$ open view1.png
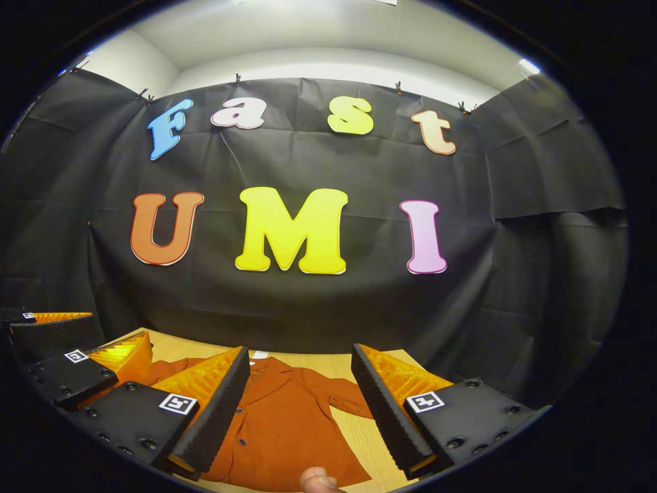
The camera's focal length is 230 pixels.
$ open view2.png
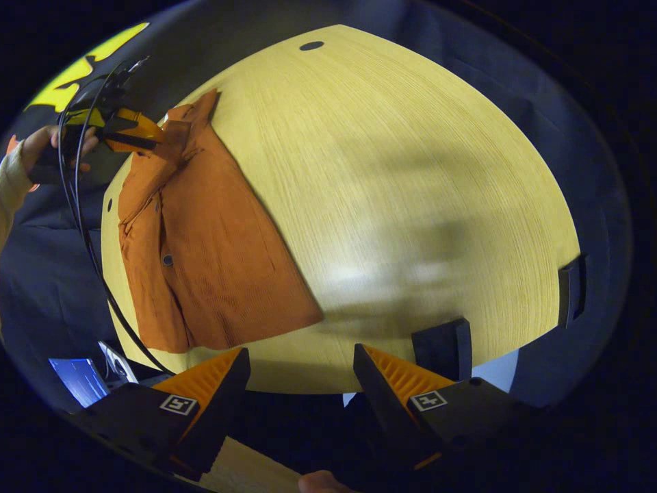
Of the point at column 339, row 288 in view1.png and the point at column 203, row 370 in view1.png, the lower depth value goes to the point at column 203, row 370 in view1.png.
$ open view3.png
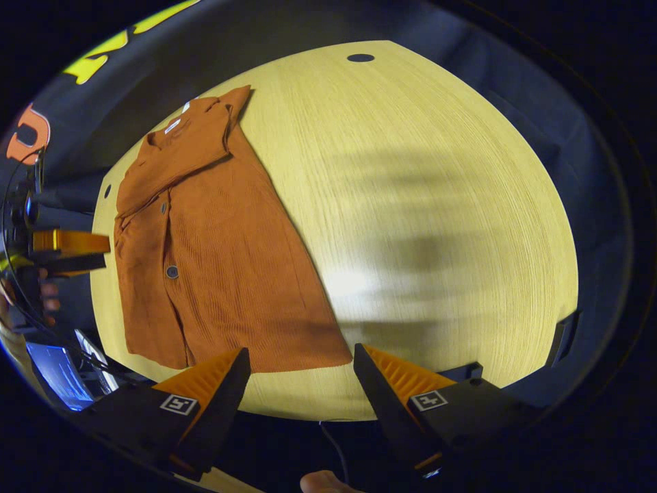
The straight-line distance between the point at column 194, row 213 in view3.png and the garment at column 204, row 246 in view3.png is 6.8 centimeters.
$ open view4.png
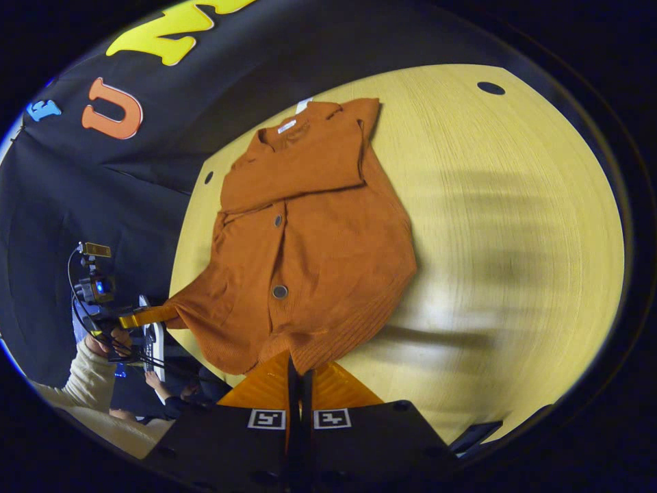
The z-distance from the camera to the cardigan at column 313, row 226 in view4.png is 32.6 centimeters.
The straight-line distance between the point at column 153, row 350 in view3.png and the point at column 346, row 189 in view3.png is 46.0 centimeters.
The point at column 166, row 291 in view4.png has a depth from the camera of 110.5 centimeters.
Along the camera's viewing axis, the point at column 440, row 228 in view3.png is 20.5 centimeters out.
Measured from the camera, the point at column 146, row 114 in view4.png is 34.8 centimeters away.
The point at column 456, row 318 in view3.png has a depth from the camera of 18.6 centimeters.
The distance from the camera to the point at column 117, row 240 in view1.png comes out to 57.7 centimeters.
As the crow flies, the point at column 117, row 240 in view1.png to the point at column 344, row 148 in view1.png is 98.8 centimeters.
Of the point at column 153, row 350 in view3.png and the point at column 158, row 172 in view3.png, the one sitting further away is the point at column 158, row 172 in view3.png.
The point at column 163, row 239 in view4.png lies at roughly 95.2 centimeters from the camera.
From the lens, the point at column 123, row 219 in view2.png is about 38.3 centimeters away.
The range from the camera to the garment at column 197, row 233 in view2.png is 28.4 centimeters.
